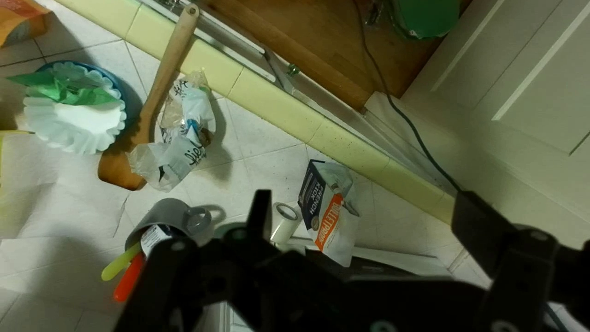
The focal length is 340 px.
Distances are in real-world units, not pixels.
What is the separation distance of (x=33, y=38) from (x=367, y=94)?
129.4cm

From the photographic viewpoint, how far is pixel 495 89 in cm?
108.4

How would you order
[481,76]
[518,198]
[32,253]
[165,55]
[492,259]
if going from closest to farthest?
[492,259] → [165,55] → [32,253] → [518,198] → [481,76]

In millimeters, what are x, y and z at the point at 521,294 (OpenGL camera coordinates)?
(54, -31, -81)

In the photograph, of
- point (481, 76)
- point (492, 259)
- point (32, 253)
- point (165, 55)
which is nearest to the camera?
point (492, 259)

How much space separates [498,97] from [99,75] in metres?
1.09

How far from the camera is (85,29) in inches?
17.72

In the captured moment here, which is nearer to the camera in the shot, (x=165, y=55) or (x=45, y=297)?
(x=165, y=55)

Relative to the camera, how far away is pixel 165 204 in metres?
0.55

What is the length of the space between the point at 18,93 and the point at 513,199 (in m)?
1.03

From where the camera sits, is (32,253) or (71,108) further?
(32,253)

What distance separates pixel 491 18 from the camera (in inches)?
49.53

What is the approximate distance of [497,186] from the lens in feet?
3.00

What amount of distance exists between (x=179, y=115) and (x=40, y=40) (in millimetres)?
199

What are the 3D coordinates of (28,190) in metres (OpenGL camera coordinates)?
(-0.400, -0.035, -0.505)

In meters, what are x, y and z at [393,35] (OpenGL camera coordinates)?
(0.411, 0.559, -1.439)

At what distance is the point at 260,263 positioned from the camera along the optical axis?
9.5cm

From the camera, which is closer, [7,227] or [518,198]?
[7,227]

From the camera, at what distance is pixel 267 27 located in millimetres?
1337

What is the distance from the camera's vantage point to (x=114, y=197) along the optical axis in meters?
0.56

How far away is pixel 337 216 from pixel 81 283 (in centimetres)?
49.7

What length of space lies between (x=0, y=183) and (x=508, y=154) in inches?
43.22

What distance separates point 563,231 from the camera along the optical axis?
728mm
